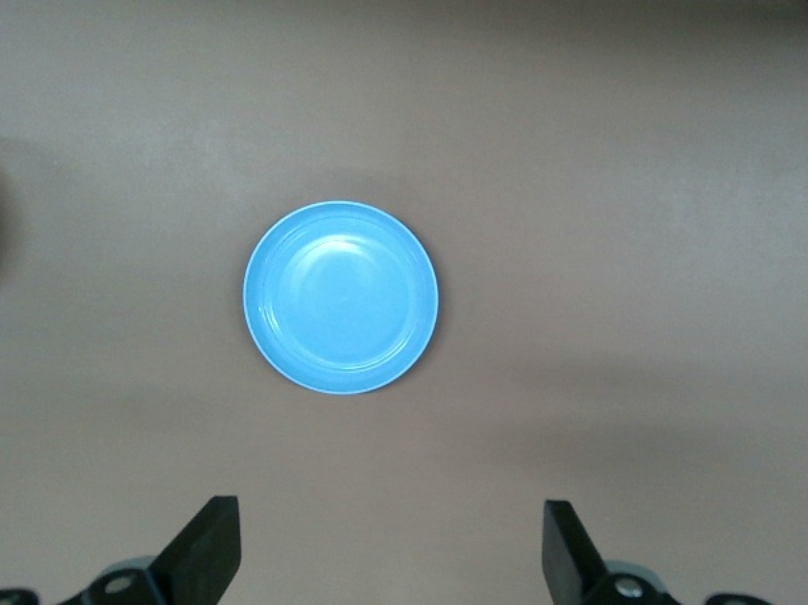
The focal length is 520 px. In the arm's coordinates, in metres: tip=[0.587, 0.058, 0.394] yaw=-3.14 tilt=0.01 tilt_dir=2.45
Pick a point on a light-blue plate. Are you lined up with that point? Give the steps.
Light-blue plate: pixel (339, 285)
Going straight down, the gripper lands at: (413, 334)
Error right in the image: about -0.077 m
Error up in the image: about 0.051 m
Image right, in the arm's axes = (cos(yaw), sin(yaw)) = (cos(-3.14), sin(-3.14)) = (-1.000, -0.002)
Image up, in the arm's axes = (-sin(yaw), cos(yaw)) = (0.002, -1.000)
Move = error right * image right + error up * image up = -0.077 * (-1.000, -0.002) + 0.051 * (0.002, -1.000) = (0.077, -0.051) m
Target = tip + move = (0.587, 0.058) + (0.077, -0.051) = (0.664, 0.007) m
Distance to move = sqrt(0.077^2 + (-0.051)^2) = 0.092 m
Lined up (within 0.02 m)? 0.092 >= 0.02, so no
